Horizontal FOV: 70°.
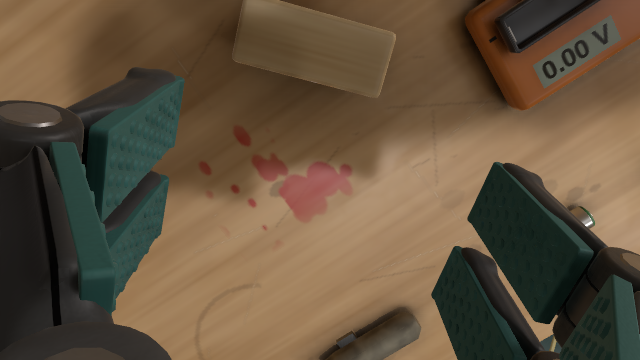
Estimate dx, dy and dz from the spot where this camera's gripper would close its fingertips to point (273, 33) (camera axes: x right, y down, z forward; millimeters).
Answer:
(-18, -65, 44)

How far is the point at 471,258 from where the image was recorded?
0.450 feet

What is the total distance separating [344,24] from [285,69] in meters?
0.028

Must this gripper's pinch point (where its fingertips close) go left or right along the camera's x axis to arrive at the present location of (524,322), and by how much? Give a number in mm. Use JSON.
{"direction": "right", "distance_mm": 52}

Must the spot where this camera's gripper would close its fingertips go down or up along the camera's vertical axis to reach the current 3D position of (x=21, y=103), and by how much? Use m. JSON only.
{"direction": "up", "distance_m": 0.022}

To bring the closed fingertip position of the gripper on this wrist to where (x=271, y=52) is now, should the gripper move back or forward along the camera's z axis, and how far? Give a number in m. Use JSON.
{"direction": "forward", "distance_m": 0.046}

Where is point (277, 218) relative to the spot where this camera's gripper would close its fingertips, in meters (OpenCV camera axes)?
(-0.026, 0.013, 0.139)

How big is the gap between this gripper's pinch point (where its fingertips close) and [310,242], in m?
0.147

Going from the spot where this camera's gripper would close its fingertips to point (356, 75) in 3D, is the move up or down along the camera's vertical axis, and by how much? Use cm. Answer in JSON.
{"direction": "up", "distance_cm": 5.0}

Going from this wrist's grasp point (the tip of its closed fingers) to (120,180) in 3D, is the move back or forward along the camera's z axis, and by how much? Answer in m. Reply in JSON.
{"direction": "back", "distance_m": 0.038}

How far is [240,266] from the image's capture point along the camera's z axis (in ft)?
0.903

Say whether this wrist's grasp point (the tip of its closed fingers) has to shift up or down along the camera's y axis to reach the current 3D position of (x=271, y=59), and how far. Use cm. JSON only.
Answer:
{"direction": "up", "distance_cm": 5.6}

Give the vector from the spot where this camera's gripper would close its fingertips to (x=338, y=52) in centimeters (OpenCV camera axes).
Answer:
(0.7, -5.8, 4.7)

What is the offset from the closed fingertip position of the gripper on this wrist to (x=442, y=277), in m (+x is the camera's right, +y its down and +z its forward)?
(0.039, 0.022, 0.018)

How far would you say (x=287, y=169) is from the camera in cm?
25.9

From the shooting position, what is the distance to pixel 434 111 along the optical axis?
255mm

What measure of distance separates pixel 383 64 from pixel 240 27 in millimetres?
57

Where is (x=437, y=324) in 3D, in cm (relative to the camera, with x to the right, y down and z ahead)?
(7.6, 9.3, 29.3)

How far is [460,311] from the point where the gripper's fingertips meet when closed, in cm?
4.9

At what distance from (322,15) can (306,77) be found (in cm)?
2.4
